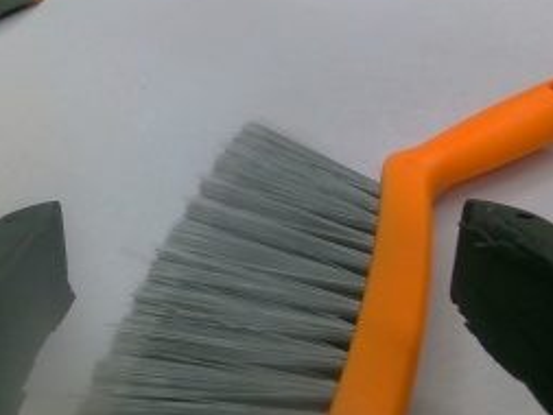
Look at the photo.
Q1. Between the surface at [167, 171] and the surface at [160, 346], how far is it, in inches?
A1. 3.1

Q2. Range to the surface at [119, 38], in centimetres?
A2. 27.4

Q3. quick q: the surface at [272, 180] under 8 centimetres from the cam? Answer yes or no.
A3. no

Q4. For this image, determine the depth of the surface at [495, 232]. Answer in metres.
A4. 0.087

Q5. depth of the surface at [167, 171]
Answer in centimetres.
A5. 19.2

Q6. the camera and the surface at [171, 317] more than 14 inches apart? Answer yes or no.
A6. no

